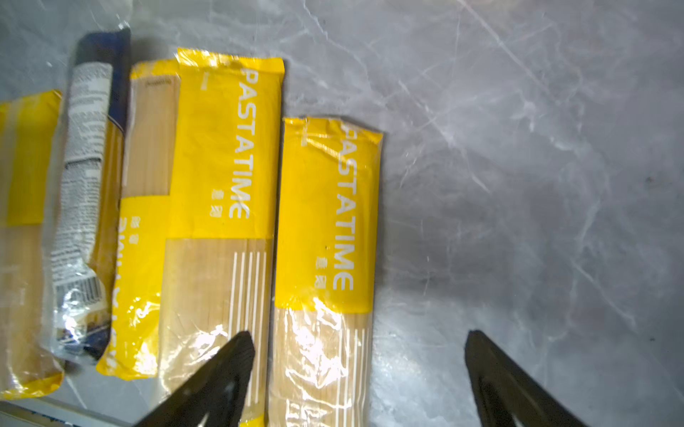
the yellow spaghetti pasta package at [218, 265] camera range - 18.8 cm.
